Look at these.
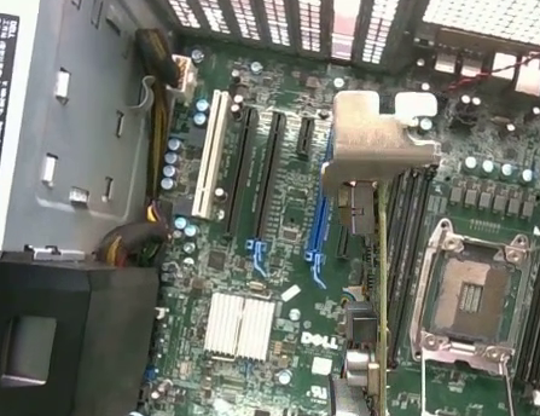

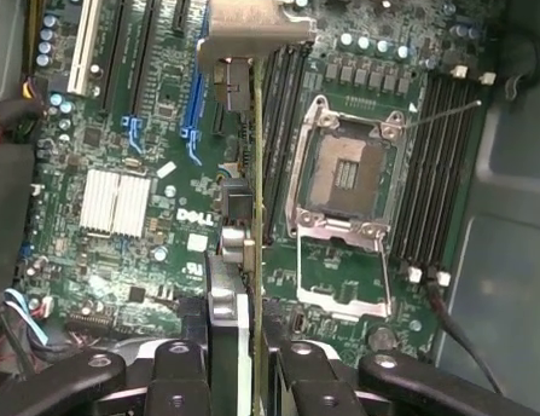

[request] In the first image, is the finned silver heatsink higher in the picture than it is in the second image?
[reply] no
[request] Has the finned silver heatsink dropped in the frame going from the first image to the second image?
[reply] no
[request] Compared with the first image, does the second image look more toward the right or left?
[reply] right
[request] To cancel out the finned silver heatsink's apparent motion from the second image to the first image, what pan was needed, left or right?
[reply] right
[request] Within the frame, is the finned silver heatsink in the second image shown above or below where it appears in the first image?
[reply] above
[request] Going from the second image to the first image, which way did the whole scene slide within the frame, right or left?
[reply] right
